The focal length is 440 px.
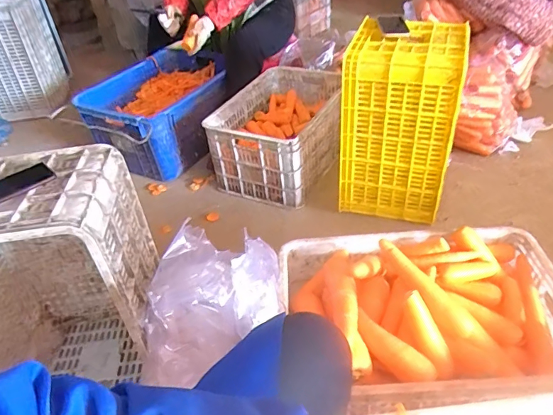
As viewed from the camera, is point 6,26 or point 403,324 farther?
point 6,26

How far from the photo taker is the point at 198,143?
1.737m

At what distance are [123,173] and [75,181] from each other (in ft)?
0.400

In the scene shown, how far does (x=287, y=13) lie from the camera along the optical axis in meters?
2.075

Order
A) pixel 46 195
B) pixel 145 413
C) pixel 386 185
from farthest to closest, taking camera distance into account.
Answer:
pixel 386 185 → pixel 46 195 → pixel 145 413

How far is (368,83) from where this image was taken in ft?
3.745

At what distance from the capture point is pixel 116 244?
32.67 inches

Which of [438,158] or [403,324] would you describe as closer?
[403,324]

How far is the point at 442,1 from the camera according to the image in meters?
1.854

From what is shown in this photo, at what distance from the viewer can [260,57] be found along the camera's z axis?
2046mm

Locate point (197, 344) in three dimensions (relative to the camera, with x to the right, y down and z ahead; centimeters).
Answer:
(-16.0, 27.7, 89.6)

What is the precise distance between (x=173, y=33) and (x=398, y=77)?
978mm

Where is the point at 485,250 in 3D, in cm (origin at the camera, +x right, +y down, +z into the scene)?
(41.9, 8.6, 88.6)

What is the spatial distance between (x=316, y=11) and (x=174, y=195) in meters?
1.695

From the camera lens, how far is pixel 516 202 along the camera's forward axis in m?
1.435

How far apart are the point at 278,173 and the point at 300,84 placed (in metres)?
0.534

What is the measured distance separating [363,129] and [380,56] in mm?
199

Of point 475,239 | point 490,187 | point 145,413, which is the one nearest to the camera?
point 145,413

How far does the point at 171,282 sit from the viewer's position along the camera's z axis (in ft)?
2.840

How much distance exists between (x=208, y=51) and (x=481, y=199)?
115.4 cm

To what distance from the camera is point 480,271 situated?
2.845 feet

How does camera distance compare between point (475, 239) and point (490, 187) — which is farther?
point (490, 187)

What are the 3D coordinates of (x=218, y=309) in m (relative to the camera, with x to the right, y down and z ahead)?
(-0.114, 0.199, 0.864)
